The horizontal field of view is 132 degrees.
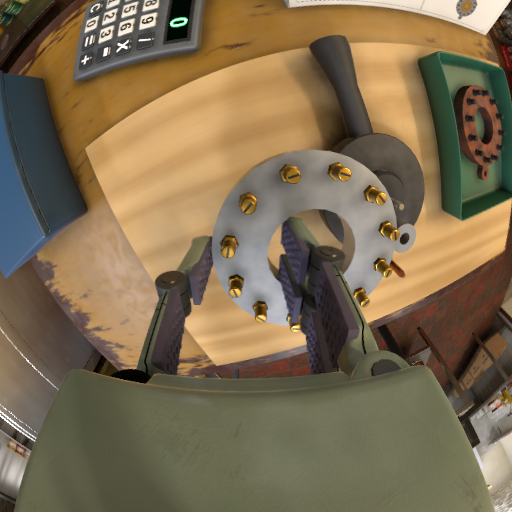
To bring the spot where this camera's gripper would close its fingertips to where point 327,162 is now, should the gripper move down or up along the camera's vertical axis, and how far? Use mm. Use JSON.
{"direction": "up", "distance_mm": 56}

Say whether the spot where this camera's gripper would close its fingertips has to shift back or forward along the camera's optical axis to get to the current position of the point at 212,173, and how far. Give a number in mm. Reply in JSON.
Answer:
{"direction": "forward", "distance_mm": 99}

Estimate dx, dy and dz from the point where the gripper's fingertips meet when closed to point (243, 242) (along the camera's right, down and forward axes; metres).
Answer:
(-0.002, -0.011, 0.005)

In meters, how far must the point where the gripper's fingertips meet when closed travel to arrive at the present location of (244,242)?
0.013

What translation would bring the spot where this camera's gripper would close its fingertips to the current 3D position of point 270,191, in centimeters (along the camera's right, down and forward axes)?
(1.3, -4.0, -0.9)

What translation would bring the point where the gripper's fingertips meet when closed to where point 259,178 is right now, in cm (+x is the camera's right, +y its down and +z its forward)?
(0.7, -4.6, -1.3)

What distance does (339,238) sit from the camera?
22.7 centimetres

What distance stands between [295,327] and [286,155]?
0.114m

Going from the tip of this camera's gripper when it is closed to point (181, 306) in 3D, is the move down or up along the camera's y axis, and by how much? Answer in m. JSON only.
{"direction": "down", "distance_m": 0.019}

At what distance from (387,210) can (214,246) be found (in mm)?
116

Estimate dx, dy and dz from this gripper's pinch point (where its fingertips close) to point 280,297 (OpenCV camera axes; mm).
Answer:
(23, 26, 25)

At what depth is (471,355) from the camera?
2.089m

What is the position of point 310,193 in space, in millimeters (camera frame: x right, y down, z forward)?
(32, -36, 122)

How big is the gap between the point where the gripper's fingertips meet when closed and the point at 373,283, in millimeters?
101

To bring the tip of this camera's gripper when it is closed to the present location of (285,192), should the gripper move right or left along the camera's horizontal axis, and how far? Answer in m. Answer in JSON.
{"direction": "right", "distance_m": 0.022}

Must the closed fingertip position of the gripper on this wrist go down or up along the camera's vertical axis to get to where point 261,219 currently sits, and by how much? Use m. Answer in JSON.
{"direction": "up", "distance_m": 0.025}

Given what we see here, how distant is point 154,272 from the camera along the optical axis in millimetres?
285

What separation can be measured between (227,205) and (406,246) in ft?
0.463

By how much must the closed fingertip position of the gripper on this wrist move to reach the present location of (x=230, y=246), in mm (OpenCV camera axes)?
(-9, -8, -9)

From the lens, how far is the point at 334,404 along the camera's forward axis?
3.1cm
